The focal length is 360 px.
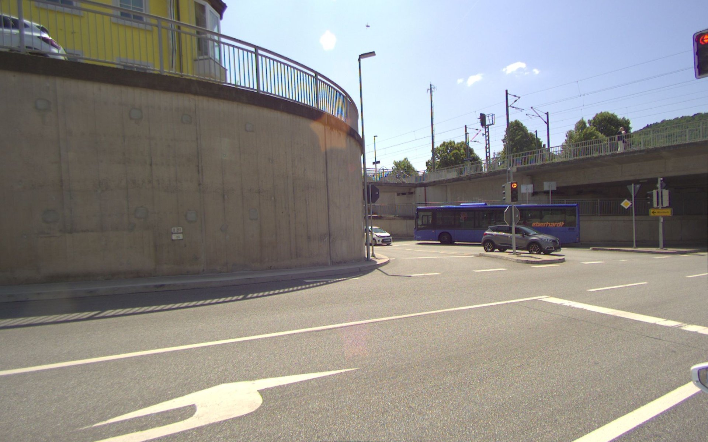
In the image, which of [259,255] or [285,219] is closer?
[259,255]

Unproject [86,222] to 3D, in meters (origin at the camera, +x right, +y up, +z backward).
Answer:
(-5.70, 0.03, -7.65)

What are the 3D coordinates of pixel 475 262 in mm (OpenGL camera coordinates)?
(4333, -1363, -13209)

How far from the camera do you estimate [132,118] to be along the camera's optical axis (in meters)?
8.10

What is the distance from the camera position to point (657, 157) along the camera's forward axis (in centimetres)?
2566

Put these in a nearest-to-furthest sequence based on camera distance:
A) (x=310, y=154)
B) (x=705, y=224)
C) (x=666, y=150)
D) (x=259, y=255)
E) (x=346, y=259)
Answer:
1. (x=259, y=255)
2. (x=310, y=154)
3. (x=346, y=259)
4. (x=666, y=150)
5. (x=705, y=224)

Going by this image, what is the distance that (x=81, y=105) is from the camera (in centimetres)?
758

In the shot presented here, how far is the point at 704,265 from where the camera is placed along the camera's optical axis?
13038 millimetres

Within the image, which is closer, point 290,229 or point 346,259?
point 290,229

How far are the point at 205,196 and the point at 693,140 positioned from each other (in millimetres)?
28012

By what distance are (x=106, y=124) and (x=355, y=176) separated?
29.7 feet

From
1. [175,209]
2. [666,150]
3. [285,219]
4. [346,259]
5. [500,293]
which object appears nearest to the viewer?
[500,293]

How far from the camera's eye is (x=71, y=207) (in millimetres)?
7535

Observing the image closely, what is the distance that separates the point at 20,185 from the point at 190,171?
307 cm

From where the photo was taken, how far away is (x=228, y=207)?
9315mm

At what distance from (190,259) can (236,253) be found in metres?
1.14

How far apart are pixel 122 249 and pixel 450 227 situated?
963 inches

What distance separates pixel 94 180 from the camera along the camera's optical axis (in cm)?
771

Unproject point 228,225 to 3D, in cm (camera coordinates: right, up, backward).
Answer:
(-330, -4, -929)

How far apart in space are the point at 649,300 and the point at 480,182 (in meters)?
30.1

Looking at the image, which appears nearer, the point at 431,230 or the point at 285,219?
the point at 285,219

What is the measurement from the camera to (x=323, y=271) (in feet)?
33.4

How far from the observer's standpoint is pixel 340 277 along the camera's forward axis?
354 inches
